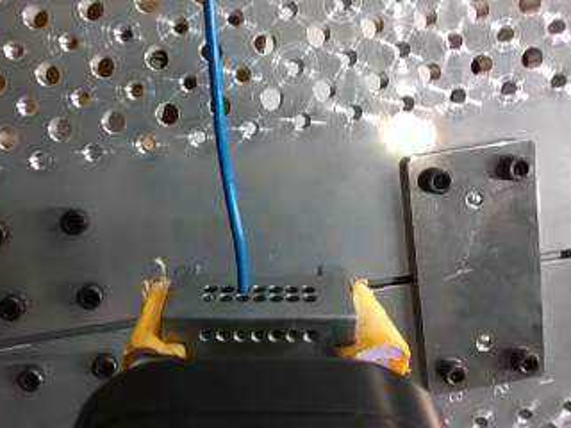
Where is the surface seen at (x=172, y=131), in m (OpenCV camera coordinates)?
(-0.043, -0.031, 0.202)

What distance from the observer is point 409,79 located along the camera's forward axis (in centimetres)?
21.0

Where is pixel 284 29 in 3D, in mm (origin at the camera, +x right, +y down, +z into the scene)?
(0, -68, 201)

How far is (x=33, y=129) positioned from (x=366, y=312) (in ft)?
0.475

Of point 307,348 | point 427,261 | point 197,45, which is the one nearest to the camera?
point 307,348

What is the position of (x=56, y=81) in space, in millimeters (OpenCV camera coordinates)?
(-85, -49, 196)

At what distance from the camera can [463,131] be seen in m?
0.216

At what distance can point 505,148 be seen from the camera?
0.214 meters

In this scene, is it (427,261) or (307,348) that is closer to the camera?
(307,348)

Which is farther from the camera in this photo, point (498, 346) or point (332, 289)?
point (498, 346)

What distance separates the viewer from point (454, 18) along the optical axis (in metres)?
0.208

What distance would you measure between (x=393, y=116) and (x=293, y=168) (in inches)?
1.70

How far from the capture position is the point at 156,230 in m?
0.208

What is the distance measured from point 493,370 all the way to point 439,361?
2.3cm

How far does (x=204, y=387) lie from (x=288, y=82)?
5.85 inches

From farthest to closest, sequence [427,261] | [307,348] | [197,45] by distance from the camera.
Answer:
[427,261], [197,45], [307,348]

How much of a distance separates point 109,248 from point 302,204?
7.8cm

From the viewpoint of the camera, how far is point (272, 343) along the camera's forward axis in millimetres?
109

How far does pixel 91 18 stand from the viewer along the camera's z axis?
193 millimetres

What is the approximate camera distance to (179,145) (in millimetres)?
203

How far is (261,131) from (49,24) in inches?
3.36

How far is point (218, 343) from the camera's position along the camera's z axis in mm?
108

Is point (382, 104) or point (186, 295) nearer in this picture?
point (186, 295)
